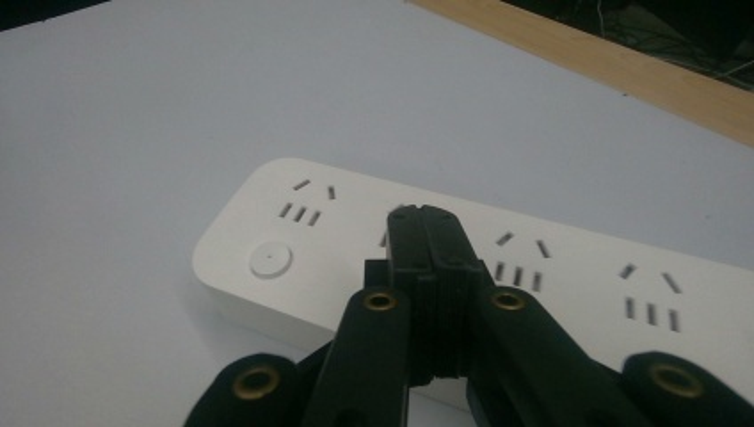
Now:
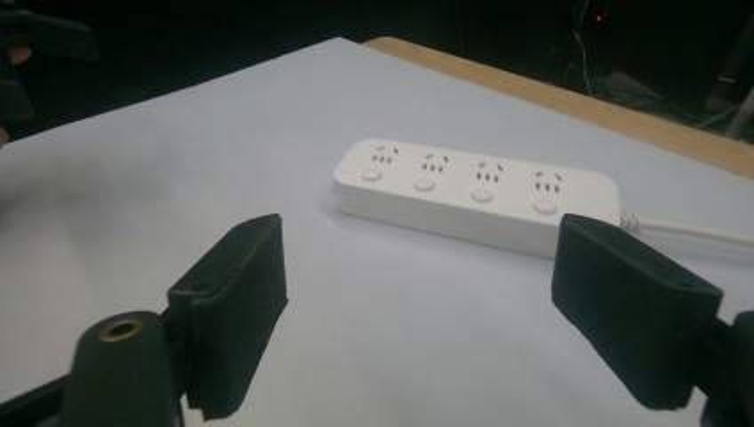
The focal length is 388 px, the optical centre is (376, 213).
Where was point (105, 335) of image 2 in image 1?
on the gripper
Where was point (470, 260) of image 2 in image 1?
out of view
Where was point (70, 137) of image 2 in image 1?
out of view
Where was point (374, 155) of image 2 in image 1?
[286, 204]
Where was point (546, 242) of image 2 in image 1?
out of view
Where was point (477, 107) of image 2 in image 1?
[487, 78]
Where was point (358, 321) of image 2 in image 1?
out of view
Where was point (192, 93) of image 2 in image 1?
[38, 37]
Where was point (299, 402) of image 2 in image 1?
out of view
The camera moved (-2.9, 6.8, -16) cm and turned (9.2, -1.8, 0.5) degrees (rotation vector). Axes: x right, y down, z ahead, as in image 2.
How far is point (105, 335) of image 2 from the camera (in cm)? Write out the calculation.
Same point in image 1: it moves with the camera, so can't triangulate
Depth ~ 5.8 cm
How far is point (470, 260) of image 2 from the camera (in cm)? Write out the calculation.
Same point in image 1: out of view, so can't triangulate
Depth ~ 26.8 cm
